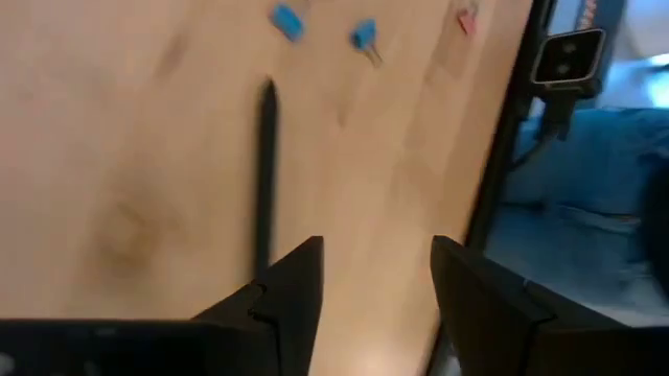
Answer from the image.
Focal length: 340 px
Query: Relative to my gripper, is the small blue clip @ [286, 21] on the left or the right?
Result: left
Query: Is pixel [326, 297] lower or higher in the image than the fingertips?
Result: lower
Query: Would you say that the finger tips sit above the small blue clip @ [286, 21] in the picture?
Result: no
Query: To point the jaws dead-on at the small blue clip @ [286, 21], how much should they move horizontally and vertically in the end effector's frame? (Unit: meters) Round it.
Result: 0.04 m left; 0.08 m up
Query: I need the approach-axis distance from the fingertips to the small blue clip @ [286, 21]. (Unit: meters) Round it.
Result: around 0.09 m
